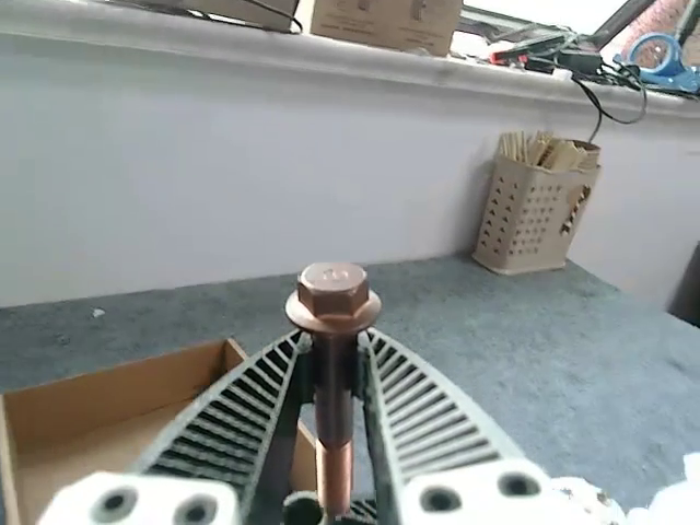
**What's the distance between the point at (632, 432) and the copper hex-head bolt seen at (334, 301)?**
43 cm

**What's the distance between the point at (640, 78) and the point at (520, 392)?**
59 cm

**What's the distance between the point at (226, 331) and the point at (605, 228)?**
68 cm

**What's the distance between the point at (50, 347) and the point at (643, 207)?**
91 cm

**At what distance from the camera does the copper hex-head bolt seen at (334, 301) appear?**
11 cm

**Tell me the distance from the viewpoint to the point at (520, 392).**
45 cm

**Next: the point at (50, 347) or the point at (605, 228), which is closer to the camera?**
the point at (50, 347)

